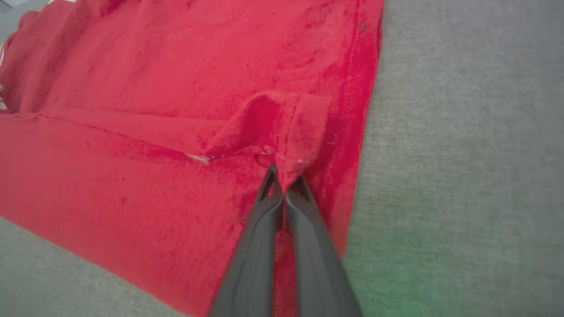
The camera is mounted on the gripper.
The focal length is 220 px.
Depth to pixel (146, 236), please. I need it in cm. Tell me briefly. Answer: Pixel (146, 236) is at a depth of 11.2 centimetres.
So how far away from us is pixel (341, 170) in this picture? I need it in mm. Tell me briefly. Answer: From the viewpoint of this photo, pixel (341, 170) is 101 millimetres away.
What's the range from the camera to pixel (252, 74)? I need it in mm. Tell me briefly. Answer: Pixel (252, 74) sits 129 millimetres from the camera.
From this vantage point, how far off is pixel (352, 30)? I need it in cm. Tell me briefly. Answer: Pixel (352, 30) has a depth from the camera of 12.4 centimetres.
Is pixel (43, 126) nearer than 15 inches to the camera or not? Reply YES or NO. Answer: YES
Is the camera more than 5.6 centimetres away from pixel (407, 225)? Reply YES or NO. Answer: YES
